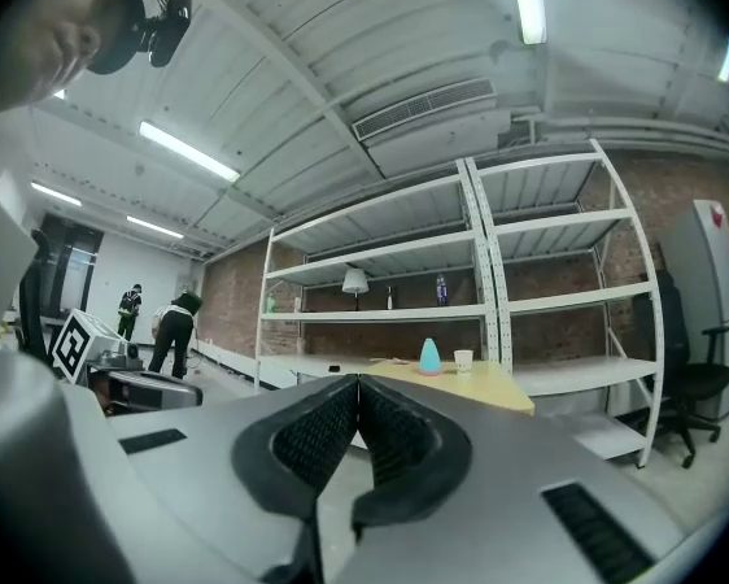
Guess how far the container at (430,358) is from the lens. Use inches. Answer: The z-distance from the camera to the container at (430,358) is 28.7 in.
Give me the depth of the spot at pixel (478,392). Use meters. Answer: The camera sees the spot at pixel (478,392) at a depth of 0.483 m.
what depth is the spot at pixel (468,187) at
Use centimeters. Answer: The distance between the lens and the spot at pixel (468,187) is 102.4 cm.
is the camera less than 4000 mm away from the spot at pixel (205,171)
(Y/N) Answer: Y.
